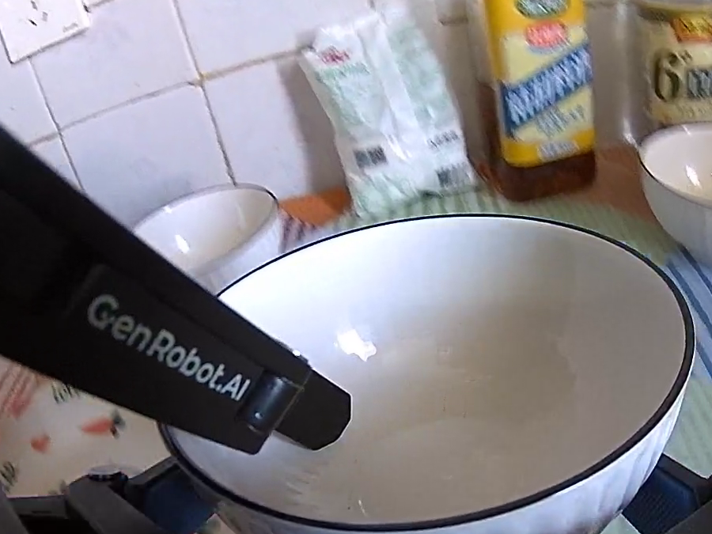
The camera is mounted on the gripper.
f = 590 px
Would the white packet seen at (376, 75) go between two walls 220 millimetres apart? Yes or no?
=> yes
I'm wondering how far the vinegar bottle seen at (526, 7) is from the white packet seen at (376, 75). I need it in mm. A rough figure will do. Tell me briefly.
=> About 122 millimetres apart.
